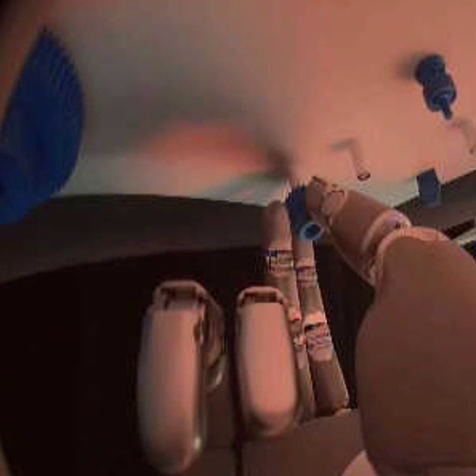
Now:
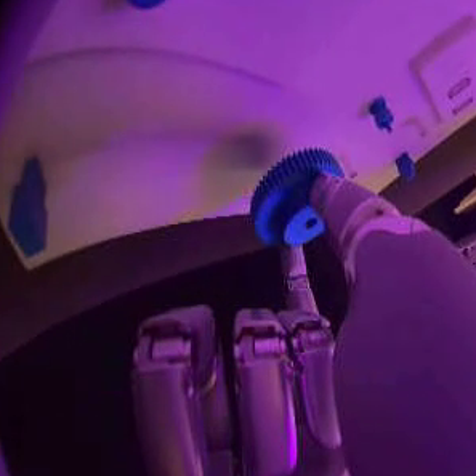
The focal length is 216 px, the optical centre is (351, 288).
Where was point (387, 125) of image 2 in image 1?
[444, 105]
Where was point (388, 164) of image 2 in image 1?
[408, 178]
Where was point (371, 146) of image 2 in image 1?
[397, 141]
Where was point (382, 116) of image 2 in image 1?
[439, 86]
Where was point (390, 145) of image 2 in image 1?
[420, 151]
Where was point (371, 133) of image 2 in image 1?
[405, 119]
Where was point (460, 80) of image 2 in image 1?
out of view
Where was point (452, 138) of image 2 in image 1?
out of view
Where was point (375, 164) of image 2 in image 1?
[394, 172]
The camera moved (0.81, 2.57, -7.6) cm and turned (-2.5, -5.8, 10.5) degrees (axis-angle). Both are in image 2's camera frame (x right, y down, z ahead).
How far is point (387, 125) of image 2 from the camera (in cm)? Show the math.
In image 1: (444, 105)
Lens distortion: too large to triangulate
Estimated depth: about 14.1 cm
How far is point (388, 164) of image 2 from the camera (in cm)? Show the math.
In image 1: (408, 178)
Lens distortion: too large to triangulate
Estimated depth: about 25.0 cm
